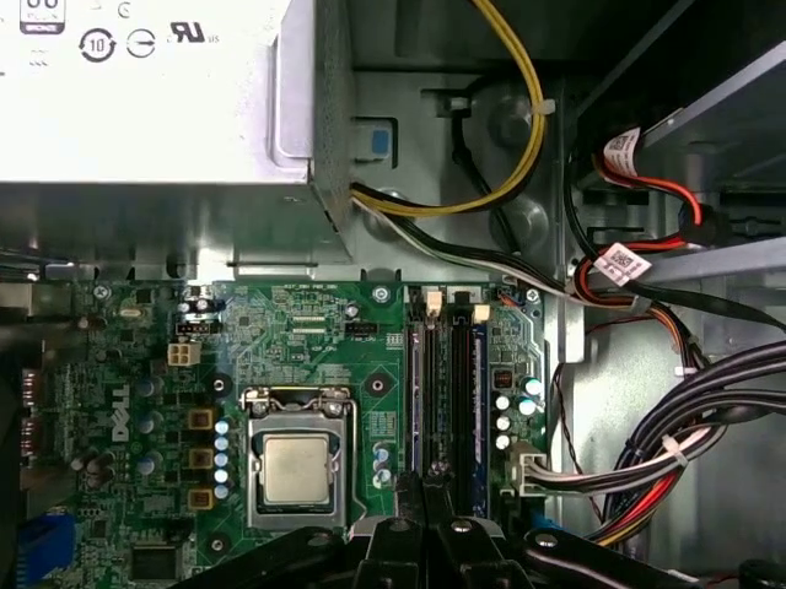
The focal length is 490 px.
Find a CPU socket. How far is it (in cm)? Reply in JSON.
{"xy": [299, 475], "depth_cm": 22.5}
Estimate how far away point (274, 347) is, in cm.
23.2
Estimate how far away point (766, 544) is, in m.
0.253
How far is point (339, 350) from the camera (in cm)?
23.3
